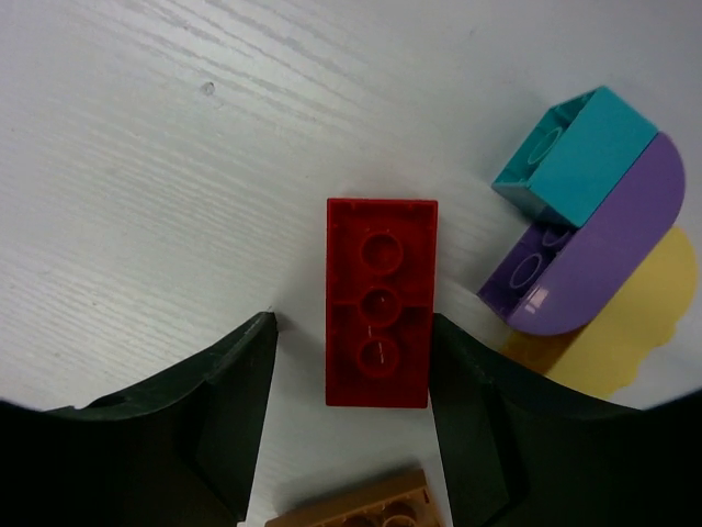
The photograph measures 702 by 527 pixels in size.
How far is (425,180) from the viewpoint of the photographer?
141mm

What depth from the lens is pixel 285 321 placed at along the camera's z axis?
0.150m

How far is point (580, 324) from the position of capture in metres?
0.116

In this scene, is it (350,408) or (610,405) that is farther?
(350,408)

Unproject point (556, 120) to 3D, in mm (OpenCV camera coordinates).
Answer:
(64, -43, 130)

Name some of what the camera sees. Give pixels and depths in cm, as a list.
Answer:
- red lego [380, 302]: 12.9 cm
- teal lego [581, 143]: 10.9 cm
- brown lego [351, 507]: 15.4 cm

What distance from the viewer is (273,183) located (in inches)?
5.61

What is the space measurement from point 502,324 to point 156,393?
0.369 feet

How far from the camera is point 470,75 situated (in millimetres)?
135

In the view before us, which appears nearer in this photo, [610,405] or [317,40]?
[610,405]

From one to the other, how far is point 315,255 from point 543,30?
0.101 meters

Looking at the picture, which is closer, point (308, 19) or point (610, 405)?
point (610, 405)

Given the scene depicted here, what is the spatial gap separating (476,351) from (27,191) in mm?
153

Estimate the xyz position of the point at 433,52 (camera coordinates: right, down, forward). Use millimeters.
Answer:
(27, -65, 134)

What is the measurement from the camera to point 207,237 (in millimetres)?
146

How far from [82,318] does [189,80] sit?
0.298ft

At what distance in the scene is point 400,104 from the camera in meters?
0.137

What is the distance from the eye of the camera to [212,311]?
5.93 inches
